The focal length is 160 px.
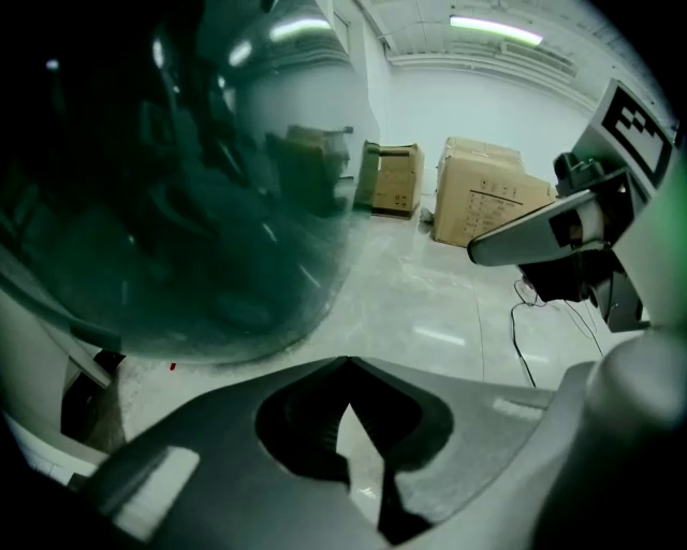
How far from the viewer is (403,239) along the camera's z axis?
0.857 m

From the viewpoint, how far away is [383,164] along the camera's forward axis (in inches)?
39.02

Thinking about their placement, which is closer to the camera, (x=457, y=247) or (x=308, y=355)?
(x=308, y=355)

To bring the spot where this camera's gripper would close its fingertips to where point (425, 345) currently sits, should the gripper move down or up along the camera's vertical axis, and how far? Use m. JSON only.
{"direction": "down", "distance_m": 0.117}

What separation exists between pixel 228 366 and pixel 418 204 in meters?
1.761

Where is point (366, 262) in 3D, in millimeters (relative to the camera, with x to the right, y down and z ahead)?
(90, -56, 671)

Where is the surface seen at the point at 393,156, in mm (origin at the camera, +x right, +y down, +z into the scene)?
(326, -811, 923)

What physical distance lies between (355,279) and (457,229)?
618 mm

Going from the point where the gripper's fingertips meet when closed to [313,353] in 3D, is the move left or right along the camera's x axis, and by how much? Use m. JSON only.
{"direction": "left", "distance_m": 0.082}

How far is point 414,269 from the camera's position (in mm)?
618

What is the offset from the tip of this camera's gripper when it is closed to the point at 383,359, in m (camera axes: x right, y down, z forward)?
(0.079, 0.136, 0.228)

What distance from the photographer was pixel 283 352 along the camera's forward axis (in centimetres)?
35.9

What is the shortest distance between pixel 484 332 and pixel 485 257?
1.345ft

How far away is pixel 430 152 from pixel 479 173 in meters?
2.627

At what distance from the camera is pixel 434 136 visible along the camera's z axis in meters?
2.085

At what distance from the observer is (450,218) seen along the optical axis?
71.6 cm

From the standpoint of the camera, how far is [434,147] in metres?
2.191

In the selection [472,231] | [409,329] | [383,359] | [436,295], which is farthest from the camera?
[472,231]

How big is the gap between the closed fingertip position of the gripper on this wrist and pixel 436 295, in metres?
0.479

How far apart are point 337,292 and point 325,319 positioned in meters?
0.104

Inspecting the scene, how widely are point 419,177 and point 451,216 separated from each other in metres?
0.593

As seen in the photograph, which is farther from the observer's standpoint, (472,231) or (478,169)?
(472,231)

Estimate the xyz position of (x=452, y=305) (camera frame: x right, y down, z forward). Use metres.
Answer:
(0.336, 0.093, 0.449)

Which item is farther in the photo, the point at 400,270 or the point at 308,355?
the point at 400,270

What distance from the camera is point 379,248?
2.526 ft

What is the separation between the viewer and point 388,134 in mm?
1972

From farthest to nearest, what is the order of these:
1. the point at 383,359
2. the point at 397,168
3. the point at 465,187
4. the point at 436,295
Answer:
the point at 397,168 > the point at 465,187 > the point at 436,295 > the point at 383,359
